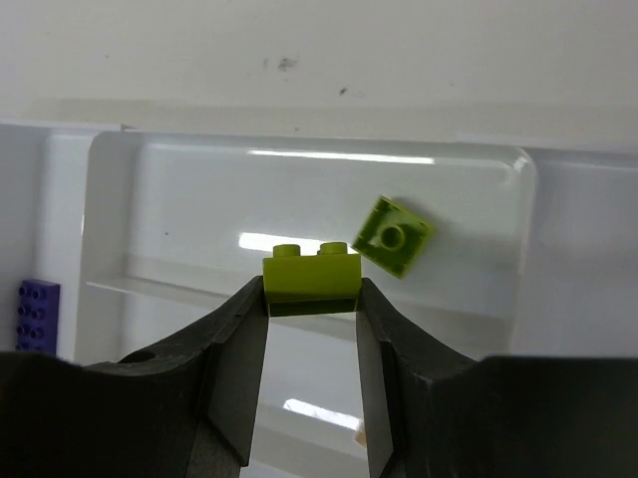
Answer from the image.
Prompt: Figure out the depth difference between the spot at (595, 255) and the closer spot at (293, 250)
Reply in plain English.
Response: The spot at (595, 255) is 2.0in farther back.

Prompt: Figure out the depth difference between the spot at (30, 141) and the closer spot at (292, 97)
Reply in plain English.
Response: The spot at (30, 141) is 2.5in farther back.

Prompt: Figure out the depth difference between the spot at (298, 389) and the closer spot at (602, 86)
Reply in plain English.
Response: The spot at (298, 389) is 2.1in farther back.

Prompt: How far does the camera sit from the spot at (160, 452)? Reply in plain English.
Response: 2.4in.

